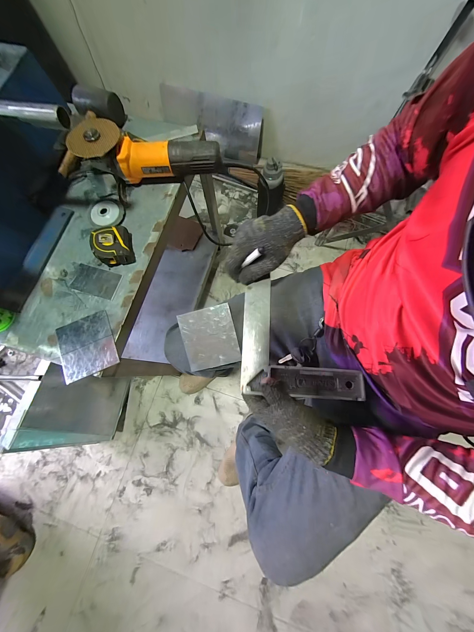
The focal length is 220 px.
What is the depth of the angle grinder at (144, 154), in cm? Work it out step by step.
Edges: (67, 134), (219, 171)
Real size ≈ 32.1 cm
Size in pixels = √((219 - 67)² + (171 - 134)²) = 156 px
Distance from the camera = focal length × real size / size in pixels = 220 × 32.1 / 156 = 45.3 cm
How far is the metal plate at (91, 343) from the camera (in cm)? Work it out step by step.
Edges: (59, 356), (113, 337)
Real size ≈ 10.8 cm
Size in pixels = √((113 - 59)² + (356 - 337)²) = 57 px
Distance from the camera = focal length × real size / size in pixels = 220 × 10.8 / 57 = 41.7 cm
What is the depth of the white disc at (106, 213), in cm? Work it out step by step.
Edges: (89, 213), (124, 213)
Real size ≈ 7.4 cm
Size in pixels = 124 - 89 = 35 px
Distance from the camera = focal length × real size / size in pixels = 220 × 7.4 / 35 = 46.5 cm
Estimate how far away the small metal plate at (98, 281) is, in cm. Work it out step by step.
Edges: (73, 274), (117, 287)
Real size ≈ 9.4 cm
Size in pixels = √((117 - 73)² + (287 - 274)²) = 46 px
Distance from the camera = focal length × real size / size in pixels = 220 × 9.4 / 46 = 45.0 cm
